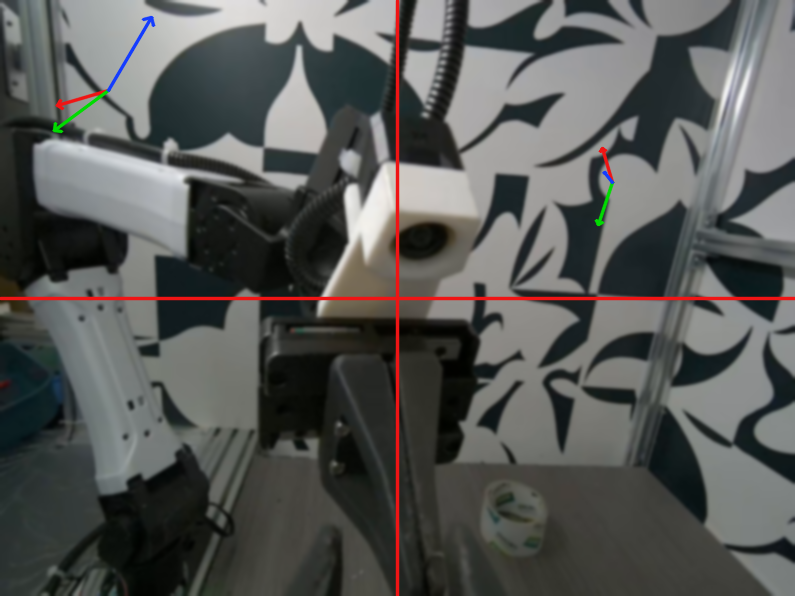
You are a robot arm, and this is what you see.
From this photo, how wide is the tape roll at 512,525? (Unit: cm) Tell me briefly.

About 8.6 centimetres.

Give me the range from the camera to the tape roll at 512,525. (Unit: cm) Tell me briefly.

Roughly 54.3 centimetres from the viewpoint.

